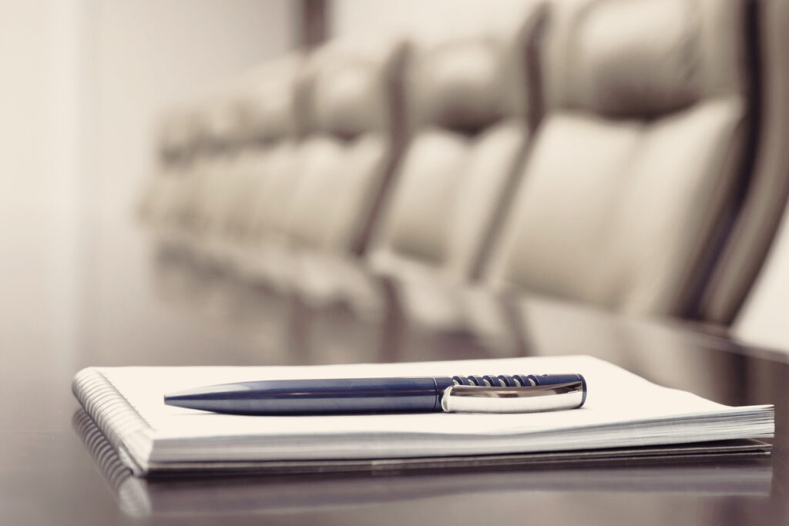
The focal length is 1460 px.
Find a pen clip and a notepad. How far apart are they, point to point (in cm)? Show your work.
Pen clip: pixel (514, 398), depth: about 49.5 cm
Notepad: pixel (394, 436), depth: about 46.1 cm
Offset in the image plane: about 4.1 cm
Depth offset = 49.5 - 46.1 = 3.4 cm
Distance = sqrt(offset in the image plane^2 + depth offset^2) = sqrt(4.1^2 + 3.4^2) = 5.3 cm
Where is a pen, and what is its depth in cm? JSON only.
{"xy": [388, 396], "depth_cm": 48.3}
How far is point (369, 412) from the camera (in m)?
0.48
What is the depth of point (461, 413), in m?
0.50
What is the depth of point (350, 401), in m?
0.48
